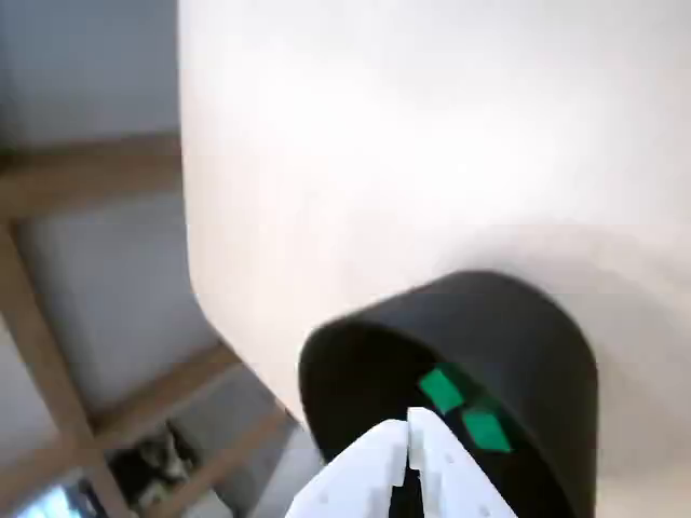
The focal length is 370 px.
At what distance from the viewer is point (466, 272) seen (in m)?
0.189

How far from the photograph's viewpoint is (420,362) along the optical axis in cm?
25.3

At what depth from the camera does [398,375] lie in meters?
0.254

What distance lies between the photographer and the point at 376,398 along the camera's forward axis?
0.817ft

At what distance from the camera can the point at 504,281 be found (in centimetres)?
17.7

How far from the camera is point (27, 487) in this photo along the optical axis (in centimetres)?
59.9
